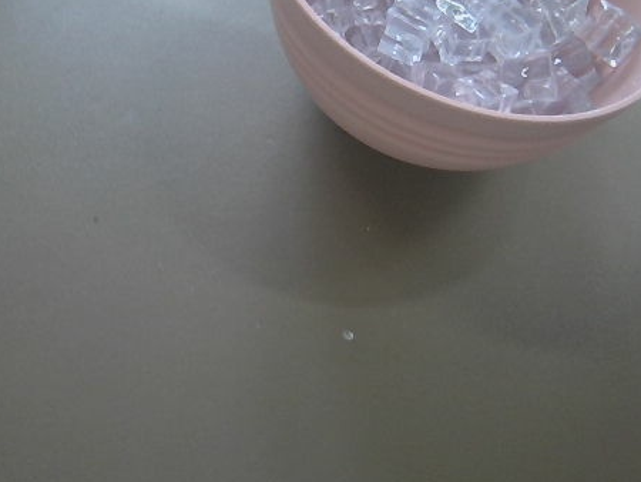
Measure the straight-line distance from the spot at pixel x=197, y=101 to the spot at pixel x=316, y=281. Give it in m. Just the number.
0.10

Tell me the distance between the camera and the spot at pixel x=157, y=305. Give it in m. Just the number.
0.28

So how far away from us is the spot at pixel x=197, y=101 in this picture, in m? Just the number.
0.32

what is distance of the spot at pixel x=409, y=409 to the camera
Give it in m. Just the number.
0.30

How far into the scene is the spot at pixel x=316, y=281, counting from the camera, in m? Just the number.
0.31

Camera-to-spot at pixel x=177, y=149 range, in m? Just the number.
0.31

